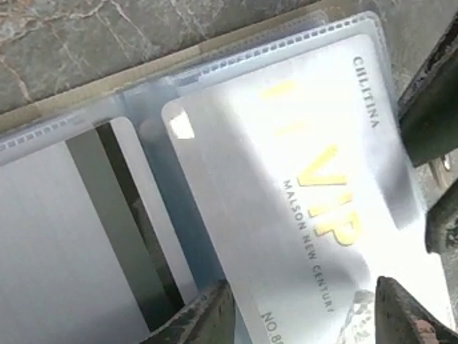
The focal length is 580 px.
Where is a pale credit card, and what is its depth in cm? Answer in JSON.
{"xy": [294, 164], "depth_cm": 14.2}
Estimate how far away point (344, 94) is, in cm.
14.2
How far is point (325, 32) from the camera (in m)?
0.138
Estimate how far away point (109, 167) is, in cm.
12.4
